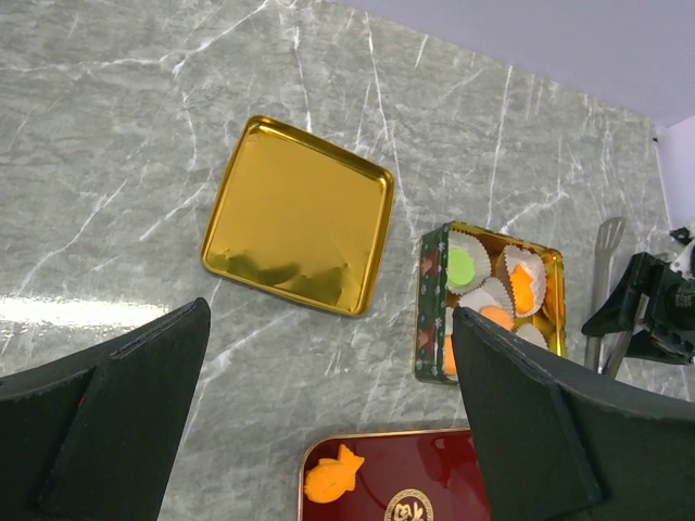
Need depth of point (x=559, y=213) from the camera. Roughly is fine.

That's 61 cm.

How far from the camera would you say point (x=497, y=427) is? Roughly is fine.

Approximately 10 cm.

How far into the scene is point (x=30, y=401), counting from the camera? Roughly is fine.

That's 7 cm.

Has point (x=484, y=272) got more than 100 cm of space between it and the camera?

nope

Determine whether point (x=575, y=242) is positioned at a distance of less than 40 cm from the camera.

nope

